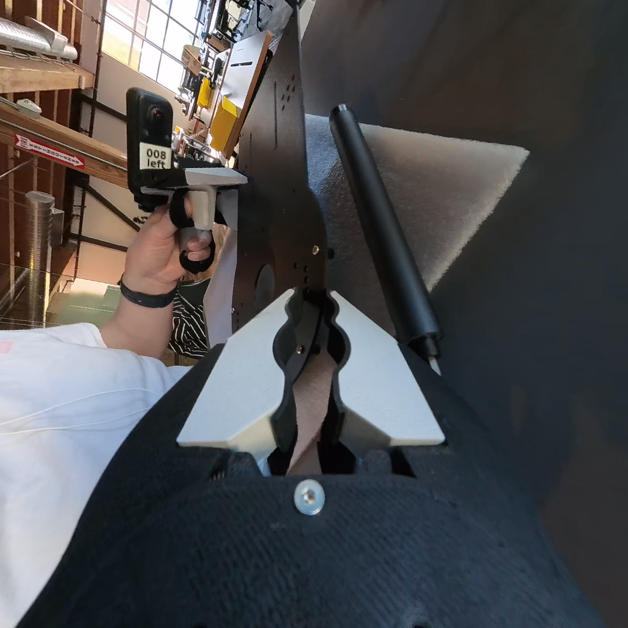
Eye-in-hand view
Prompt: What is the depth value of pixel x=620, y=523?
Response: The camera is 2.5 inches from pixel x=620, y=523.

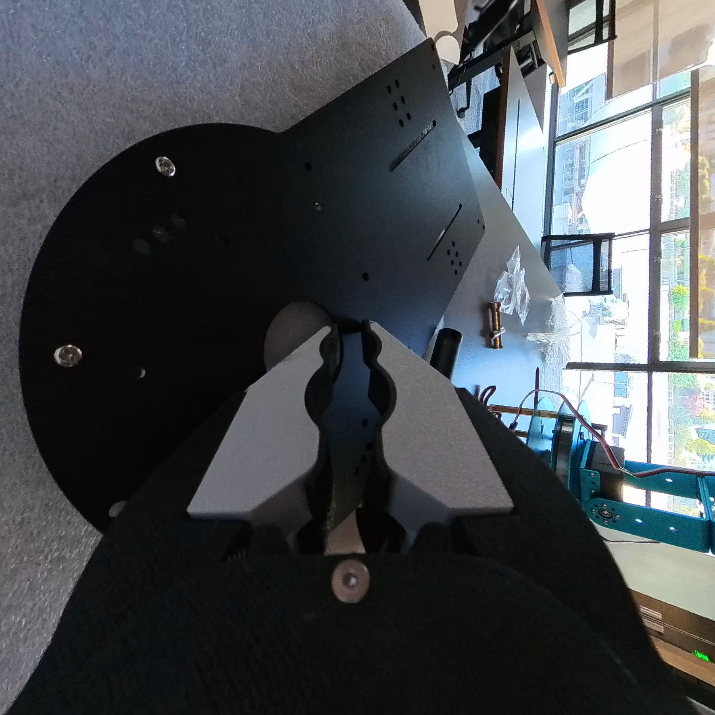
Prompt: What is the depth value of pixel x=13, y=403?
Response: The camera is 3.0 inches from pixel x=13, y=403.

